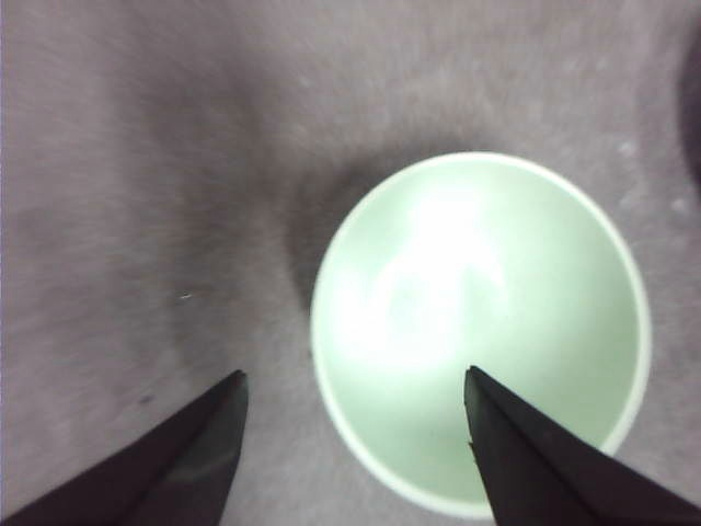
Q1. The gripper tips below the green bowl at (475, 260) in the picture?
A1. Yes.

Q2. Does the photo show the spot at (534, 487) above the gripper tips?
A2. No.

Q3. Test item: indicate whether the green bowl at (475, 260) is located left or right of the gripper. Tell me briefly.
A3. Right for the green bowl at (475, 260).

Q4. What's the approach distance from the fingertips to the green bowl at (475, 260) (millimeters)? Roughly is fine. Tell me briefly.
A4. Roughly 126 mm.

